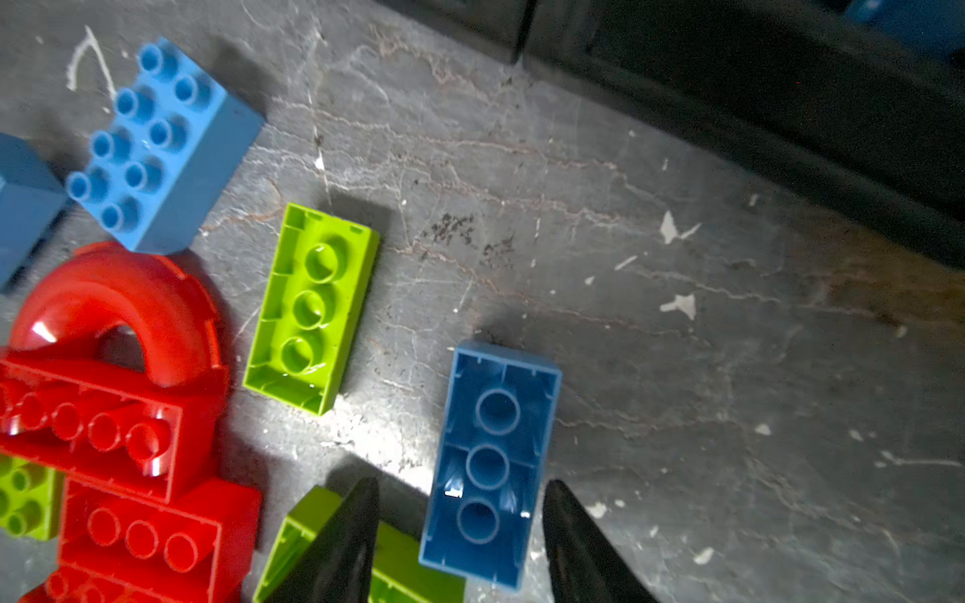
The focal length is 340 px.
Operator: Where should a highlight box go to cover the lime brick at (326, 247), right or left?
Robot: left
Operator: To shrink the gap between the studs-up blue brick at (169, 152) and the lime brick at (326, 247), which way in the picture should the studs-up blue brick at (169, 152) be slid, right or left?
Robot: right
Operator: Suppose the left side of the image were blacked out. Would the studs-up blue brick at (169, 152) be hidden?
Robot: yes
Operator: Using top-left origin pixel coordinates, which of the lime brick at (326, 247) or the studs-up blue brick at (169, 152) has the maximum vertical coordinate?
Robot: the lime brick
